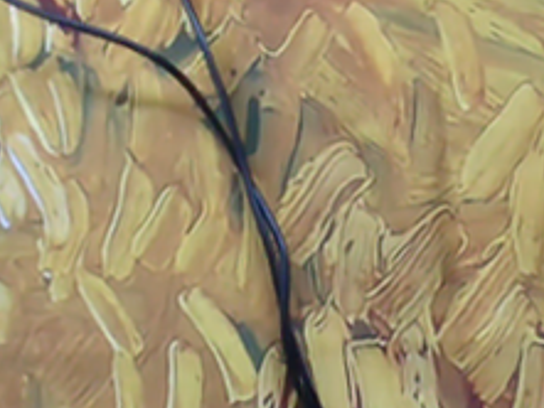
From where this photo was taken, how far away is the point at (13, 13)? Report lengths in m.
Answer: 0.336 meters
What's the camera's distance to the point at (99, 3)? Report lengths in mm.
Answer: 337 millimeters
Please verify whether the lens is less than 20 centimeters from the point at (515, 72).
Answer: no
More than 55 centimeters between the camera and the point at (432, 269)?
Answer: no
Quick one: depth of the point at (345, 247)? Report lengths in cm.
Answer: 32.1 centimeters
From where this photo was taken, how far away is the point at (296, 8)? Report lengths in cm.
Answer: 33.5 centimeters
